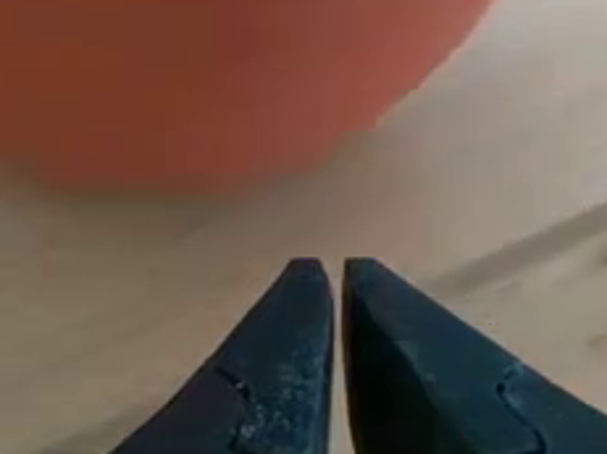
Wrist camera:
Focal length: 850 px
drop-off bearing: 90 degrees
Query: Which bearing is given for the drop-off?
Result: The drop-off bearing is 90 degrees.
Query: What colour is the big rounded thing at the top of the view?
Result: Orange-red
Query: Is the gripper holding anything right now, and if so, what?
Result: Nothing, it's empty
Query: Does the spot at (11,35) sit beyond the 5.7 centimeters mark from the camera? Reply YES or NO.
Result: YES
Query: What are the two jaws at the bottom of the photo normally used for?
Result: They are normally used for gripping and picking things up.
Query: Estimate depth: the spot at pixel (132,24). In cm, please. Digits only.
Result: 10.6
